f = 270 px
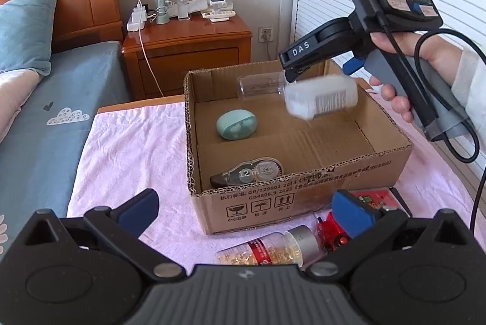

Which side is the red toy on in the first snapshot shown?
Right.
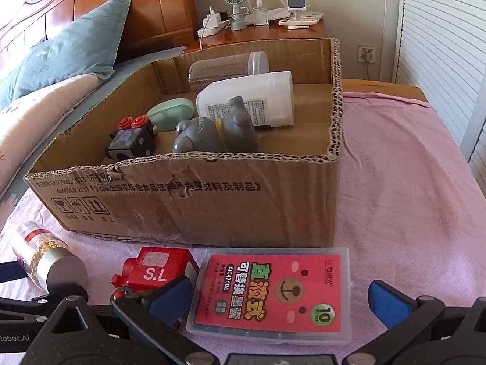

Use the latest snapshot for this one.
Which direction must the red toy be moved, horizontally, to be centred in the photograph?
Right.
